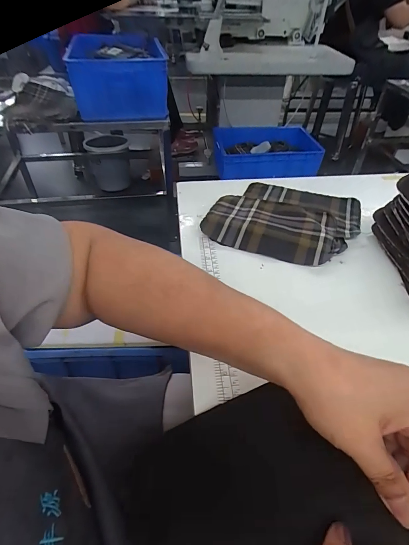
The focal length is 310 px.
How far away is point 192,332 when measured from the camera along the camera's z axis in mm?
252

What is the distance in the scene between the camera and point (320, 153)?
1536 millimetres

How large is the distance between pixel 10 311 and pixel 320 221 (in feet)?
1.420

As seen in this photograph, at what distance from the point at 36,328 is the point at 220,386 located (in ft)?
0.588

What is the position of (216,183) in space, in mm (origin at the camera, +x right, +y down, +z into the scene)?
(22, -166, 584)

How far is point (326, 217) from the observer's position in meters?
0.504

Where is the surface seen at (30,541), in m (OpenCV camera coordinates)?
(-0.113, 0.174, 0.203)

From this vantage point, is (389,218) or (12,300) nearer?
(12,300)

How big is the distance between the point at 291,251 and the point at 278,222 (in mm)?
66

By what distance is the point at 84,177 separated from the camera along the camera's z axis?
206.2 centimetres

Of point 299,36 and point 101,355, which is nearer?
point 101,355

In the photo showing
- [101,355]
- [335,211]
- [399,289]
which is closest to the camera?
[399,289]

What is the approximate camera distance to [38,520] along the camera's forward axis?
0.701 feet

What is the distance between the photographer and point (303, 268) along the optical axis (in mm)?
436

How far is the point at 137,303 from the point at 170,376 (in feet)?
0.679

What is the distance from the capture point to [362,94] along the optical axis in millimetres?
2354

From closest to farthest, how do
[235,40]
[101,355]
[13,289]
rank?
1. [13,289]
2. [101,355]
3. [235,40]

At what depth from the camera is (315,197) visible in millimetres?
560

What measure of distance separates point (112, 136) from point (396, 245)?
5.515 feet

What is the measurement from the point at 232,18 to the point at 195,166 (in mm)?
768

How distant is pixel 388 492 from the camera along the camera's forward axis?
7.77 inches

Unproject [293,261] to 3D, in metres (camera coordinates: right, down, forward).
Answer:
(0.126, -0.016, 0.442)

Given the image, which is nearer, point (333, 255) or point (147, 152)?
point (333, 255)
